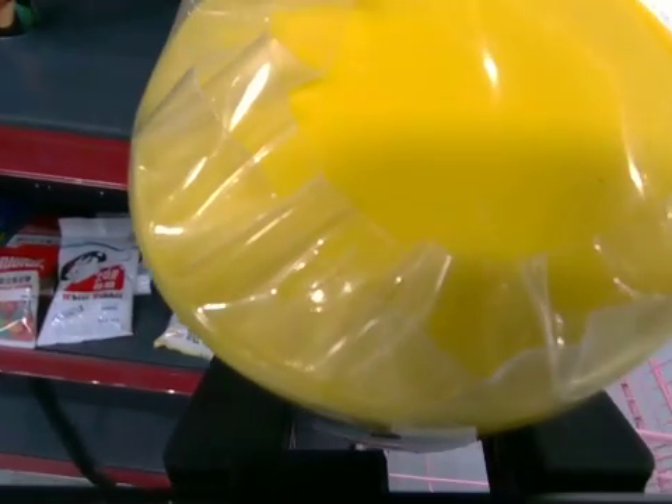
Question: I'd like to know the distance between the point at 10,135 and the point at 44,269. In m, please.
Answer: The Euclidean distance from the point at 10,135 to the point at 44,269 measures 0.432 m.

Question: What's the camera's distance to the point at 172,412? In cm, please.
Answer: Looking through the camera, the point at 172,412 is about 103.7 cm away.

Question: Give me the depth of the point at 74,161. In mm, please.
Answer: Seen from the camera, the point at 74,161 lies at a depth of 384 mm.

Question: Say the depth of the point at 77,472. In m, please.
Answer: From the viewpoint of this photo, the point at 77,472 is 0.984 m away.

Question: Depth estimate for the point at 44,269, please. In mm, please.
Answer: Relative to the camera, the point at 44,269 sits at a depth of 741 mm.

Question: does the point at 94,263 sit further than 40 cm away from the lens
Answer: yes

